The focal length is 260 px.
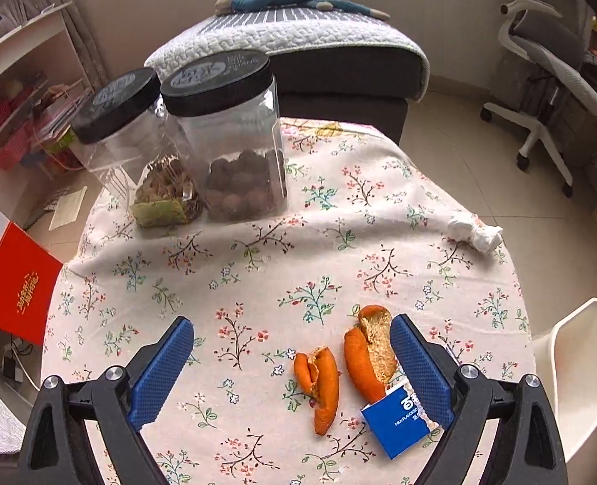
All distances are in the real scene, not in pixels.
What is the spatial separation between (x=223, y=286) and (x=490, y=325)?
0.275 m

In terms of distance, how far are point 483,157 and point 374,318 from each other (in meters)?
0.877

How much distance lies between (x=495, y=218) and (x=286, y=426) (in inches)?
29.40

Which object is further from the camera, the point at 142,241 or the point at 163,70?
the point at 163,70

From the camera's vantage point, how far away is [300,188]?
11.23 inches

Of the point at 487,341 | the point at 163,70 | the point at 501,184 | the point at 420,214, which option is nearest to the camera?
the point at 487,341

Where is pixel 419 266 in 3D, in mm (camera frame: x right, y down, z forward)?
(122, 23, 239)

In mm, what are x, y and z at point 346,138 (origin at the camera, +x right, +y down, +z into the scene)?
(62, -134, 311)

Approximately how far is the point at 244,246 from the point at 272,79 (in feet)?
0.503

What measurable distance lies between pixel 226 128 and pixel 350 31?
0.364 m

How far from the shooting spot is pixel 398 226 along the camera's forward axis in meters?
0.252

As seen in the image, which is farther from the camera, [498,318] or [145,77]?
[498,318]

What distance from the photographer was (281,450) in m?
0.159

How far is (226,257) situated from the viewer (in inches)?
9.57

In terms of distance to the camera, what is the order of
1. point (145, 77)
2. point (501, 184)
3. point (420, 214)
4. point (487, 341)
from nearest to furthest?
point (145, 77), point (487, 341), point (420, 214), point (501, 184)

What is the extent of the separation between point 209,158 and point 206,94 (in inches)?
2.27

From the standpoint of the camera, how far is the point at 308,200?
0.278 meters

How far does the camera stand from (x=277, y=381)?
19.1cm

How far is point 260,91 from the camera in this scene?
0.521ft

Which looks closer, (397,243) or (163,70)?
(397,243)

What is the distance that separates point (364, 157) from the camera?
30.3 cm

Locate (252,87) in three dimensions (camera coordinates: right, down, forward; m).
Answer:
(-0.031, -0.106, 0.151)

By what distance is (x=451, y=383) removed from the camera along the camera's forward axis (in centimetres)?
6.3
